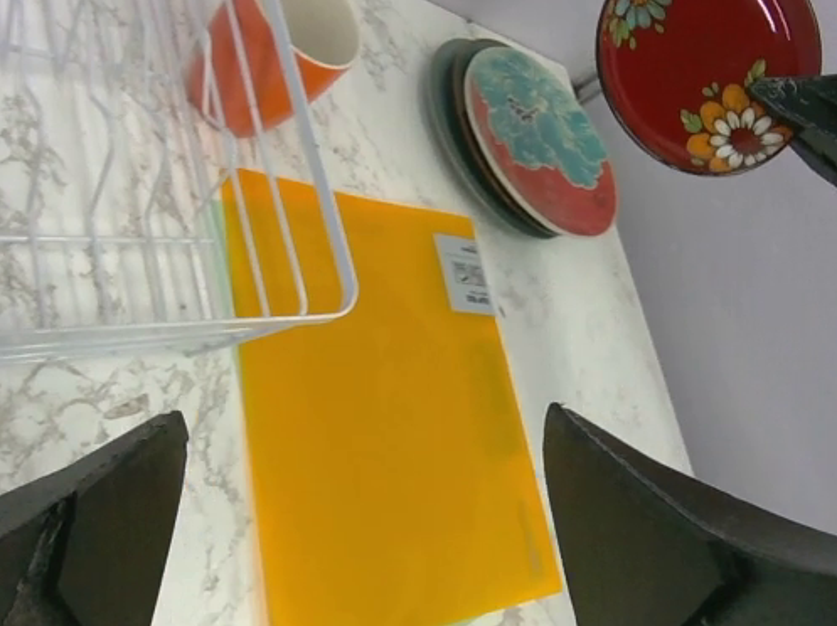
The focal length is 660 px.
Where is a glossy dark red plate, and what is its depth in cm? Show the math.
Pixel: (706, 15)
Endpoints: (598, 57), (821, 57)
Span in the image = 821 - 598 = 223 px
True span: about 15.0 cm
Depth = focal length * true span / span in the image = 660 * 15.0 / 223 = 44.4 cm
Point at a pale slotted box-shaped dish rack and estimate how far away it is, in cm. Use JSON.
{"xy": [26, 174], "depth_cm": 35.6}
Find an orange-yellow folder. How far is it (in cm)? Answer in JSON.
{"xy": [399, 512], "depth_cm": 43.7}
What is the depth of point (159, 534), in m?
0.129
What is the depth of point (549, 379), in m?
0.615
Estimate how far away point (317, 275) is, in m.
0.461
